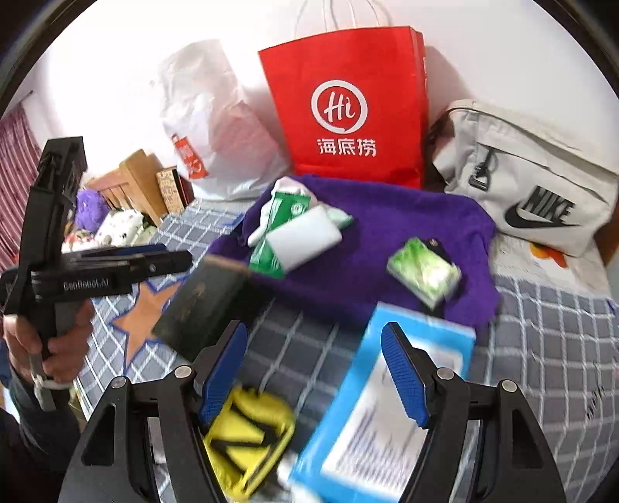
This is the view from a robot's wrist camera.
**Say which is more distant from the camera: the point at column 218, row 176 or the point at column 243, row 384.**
the point at column 218, row 176

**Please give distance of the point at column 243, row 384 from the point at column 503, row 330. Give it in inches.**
around 11.2 in

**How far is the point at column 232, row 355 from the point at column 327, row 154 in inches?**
around 13.6 in

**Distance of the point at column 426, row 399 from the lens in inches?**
around 2.5 in

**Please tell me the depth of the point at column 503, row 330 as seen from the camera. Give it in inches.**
around 7.4 in

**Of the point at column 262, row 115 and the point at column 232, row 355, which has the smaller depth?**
the point at column 232, row 355

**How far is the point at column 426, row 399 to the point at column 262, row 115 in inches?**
around 21.7 in

